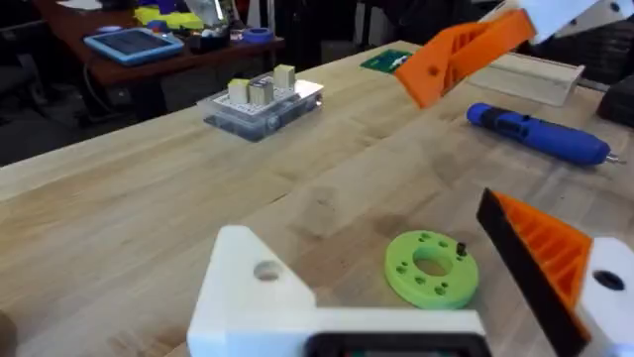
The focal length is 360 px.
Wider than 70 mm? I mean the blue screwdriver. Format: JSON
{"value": false}
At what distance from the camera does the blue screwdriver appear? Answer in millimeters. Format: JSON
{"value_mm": 541}
